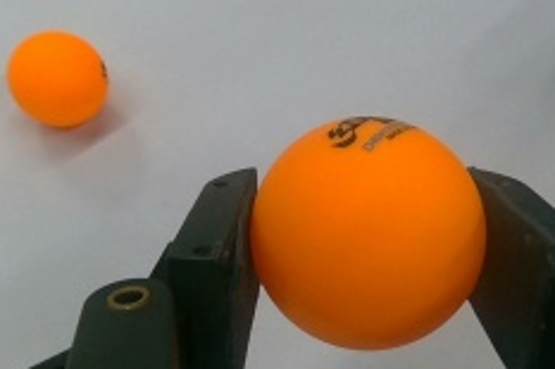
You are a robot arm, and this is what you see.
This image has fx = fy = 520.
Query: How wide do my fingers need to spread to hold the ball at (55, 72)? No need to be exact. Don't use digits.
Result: Four centimetres.
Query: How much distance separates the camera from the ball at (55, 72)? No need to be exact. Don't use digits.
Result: Twenty-one centimetres.
